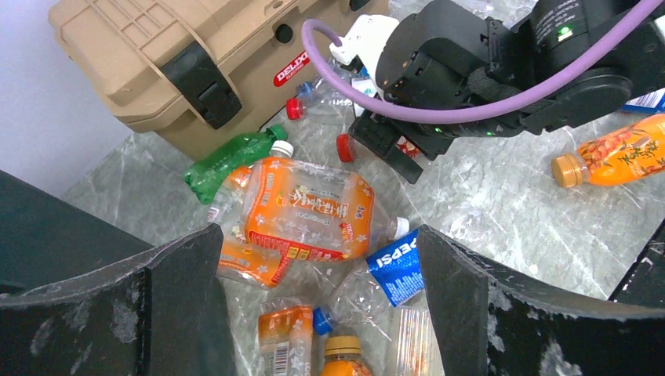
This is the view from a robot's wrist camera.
If I nudge the orange-labelled bottle at (x=615, y=160) away from the yellow cap at (x=345, y=344), which way does it travel in the photo, left or right?
right
In this photo, which edge of the yellow cap at (x=345, y=344) faces toward the orange-labelled bottle at (x=615, y=160): left or right?
right
